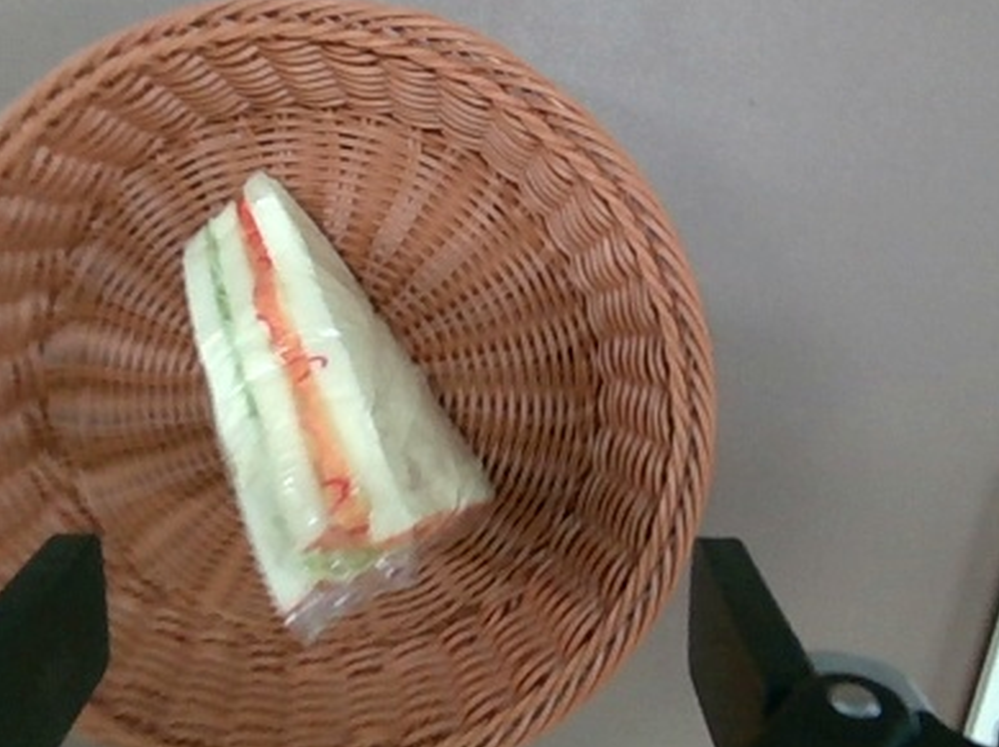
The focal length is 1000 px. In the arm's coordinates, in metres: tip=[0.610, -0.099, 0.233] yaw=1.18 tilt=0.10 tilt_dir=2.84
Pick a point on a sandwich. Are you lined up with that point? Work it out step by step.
Sandwich: at (319, 396)
Where the gripper would land: (450, 332)
Error right in the image: about -0.038 m
Error up in the image: about -0.006 m
Image right, in the arm's axes = (cos(yaw), sin(yaw)) = (cos(1.18), sin(1.18)) = (0.381, 0.925)
Image up, in the arm's axes = (-sin(yaw), cos(yaw)) = (-0.925, 0.381)
Move = error right * image right + error up * image up = -0.038 * (0.381, 0.925) + (-0.006) * (-0.925, 0.381) = (-0.009, -0.037) m
Goal = tip + move = (0.610, -0.099) + (-0.009, -0.037) = (0.601, -0.136) m
Distance to move = sqrt((-0.009)^2 + (-0.037)^2) = 0.038 m
Lined up (within 0.02 m)? 0.038 >= 0.02, so no
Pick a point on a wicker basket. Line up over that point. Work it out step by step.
Wicker basket: at (37, 250)
Where the gripper would land: (450, 332)
Error right in the image: about -0.156 m
Error up in the image: about 0.034 m
Image right, in the arm's axes = (cos(yaw), sin(yaw)) = (cos(1.18), sin(1.18)) = (0.381, 0.925)
Image up, in the arm's axes = (-sin(yaw), cos(yaw)) = (-0.925, 0.381)
Move = error right * image right + error up * image up = -0.156 * (0.381, 0.925) + 0.034 * (-0.925, 0.381) = (-0.091, -0.131) m
Goal = tip + move = (0.610, -0.099) + (-0.091, -0.131) = (0.519, -0.230) m
Distance to move = sqrt((-0.091)^2 + (-0.131)^2) = 0.160 m
Lined up already (within 0.02 m)? 0.160 >= 0.02, so no
